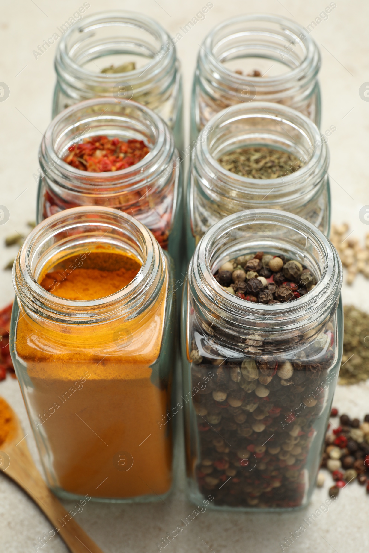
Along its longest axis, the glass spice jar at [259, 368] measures 9.2cm.
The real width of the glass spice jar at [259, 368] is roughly 4.7cm.
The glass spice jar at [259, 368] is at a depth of 24.6cm.
